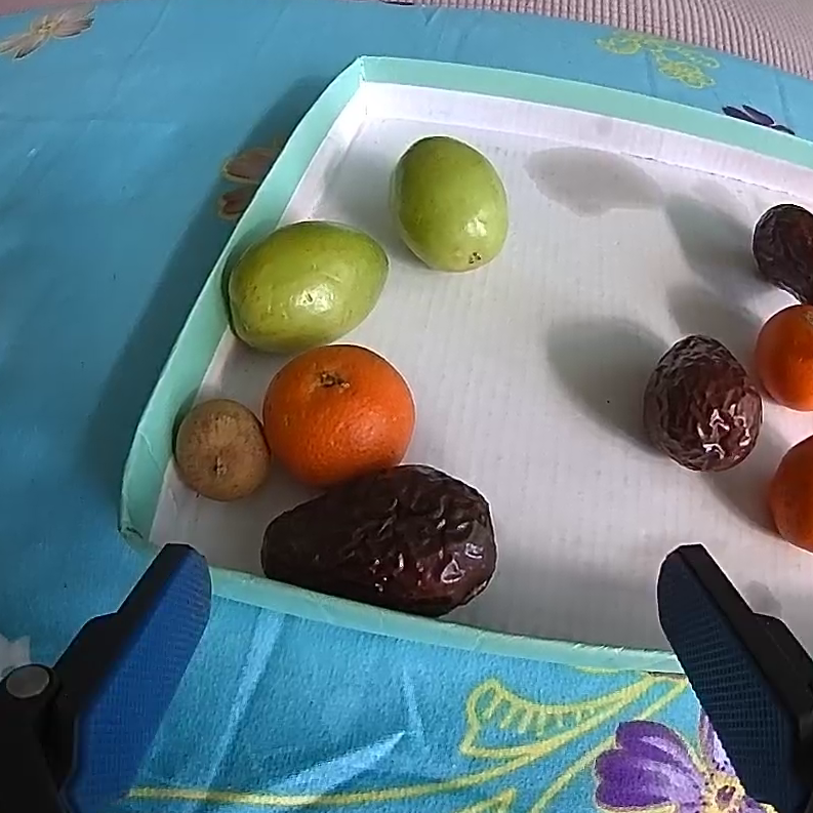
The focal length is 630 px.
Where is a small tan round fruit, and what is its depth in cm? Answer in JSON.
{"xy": [220, 448], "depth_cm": 15.3}
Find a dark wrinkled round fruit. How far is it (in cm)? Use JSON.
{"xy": [700, 405], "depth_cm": 15.6}
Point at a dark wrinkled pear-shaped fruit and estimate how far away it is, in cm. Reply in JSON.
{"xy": [800, 253], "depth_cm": 19.4}
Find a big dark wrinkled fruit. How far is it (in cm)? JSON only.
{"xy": [380, 539], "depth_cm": 13.3}
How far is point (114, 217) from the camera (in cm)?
23.5
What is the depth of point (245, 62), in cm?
31.0
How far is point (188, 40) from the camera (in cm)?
32.8
